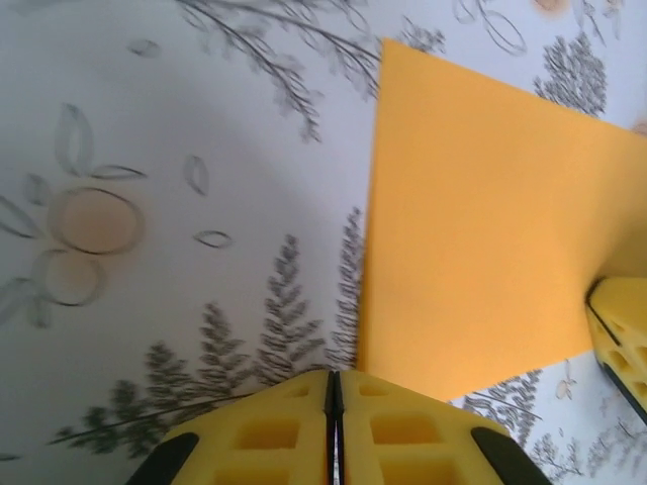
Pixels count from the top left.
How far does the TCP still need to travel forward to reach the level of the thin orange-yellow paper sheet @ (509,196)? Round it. Roughly 5 cm.
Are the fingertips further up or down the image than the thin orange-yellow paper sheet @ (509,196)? In the image, the fingertips appear further down.
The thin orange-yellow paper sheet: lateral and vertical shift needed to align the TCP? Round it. About 6 cm to the right and 3 cm up.
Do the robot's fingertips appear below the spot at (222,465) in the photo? No.
